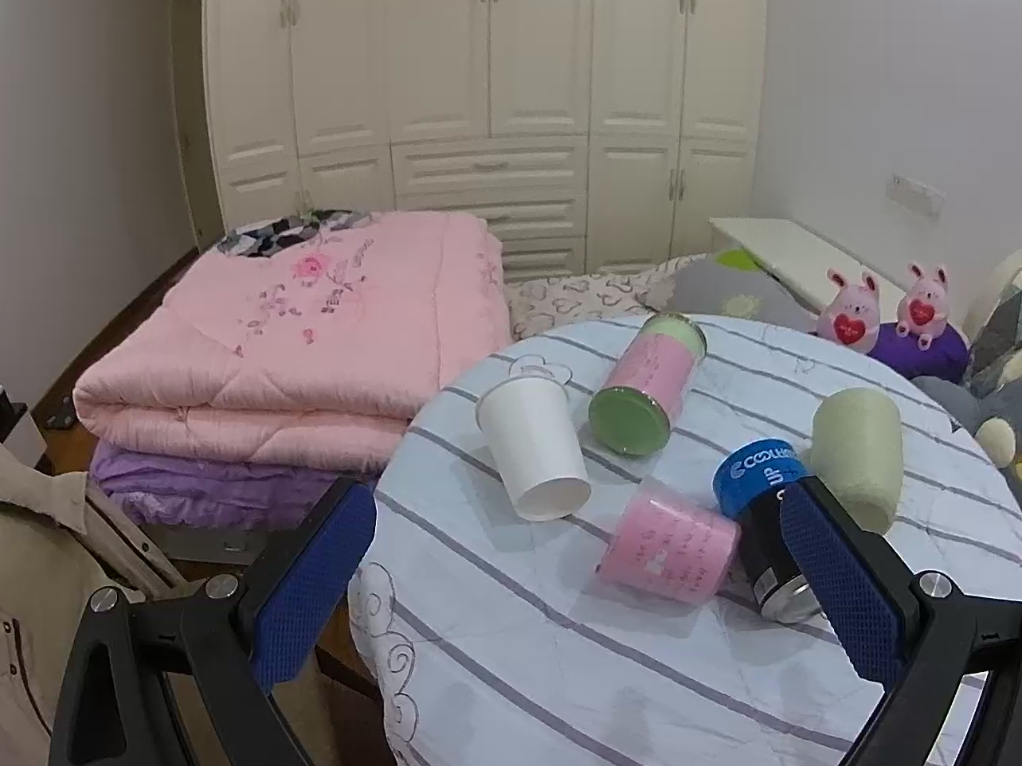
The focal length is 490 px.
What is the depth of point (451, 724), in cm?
19.1
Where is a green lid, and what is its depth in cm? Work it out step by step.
Location: (627, 420)
Opposite edges: (590, 403), (667, 441)
Span in pixels = √((667 − 590)² + (441 − 403)²) = 86 px
Real span ≈ 6.5 cm
Distance from the camera = focal length × real span / span in pixels = 490 × 6.5 / 86 = 37.0 cm
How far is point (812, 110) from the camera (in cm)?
158.5
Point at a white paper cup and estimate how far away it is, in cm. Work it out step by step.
Location: (526, 420)
Opposite edges: (514, 375), (549, 519)
Span in pixels = √((549 − 514)² + (519 − 375)²) = 148 px
Real span ≈ 10.3 cm
Distance from the camera = focal length × real span / span in pixels = 490 × 10.3 / 148 = 34.1 cm
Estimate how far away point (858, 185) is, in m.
1.427
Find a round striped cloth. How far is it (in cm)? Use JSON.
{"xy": [561, 708], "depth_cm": 20.3}
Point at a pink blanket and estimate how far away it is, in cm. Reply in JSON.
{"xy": [304, 356], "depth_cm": 75.9}
